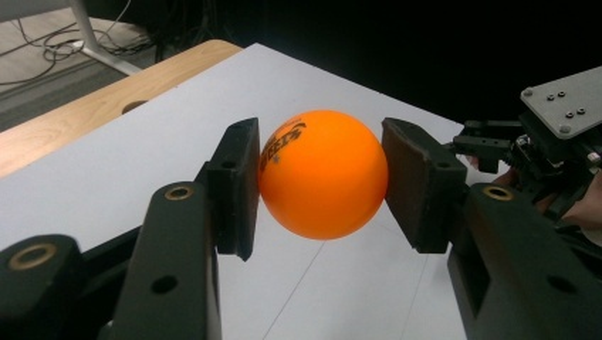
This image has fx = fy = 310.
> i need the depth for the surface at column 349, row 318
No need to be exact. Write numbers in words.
twenty-five centimetres
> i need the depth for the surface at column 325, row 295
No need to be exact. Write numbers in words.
twenty-six centimetres
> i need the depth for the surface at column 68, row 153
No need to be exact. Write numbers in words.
thirty-four centimetres
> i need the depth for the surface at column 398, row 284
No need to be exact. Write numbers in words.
twenty-eight centimetres
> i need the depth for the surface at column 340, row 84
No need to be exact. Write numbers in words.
fifty-one centimetres
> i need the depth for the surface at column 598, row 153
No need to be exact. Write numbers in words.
twenty-two centimetres
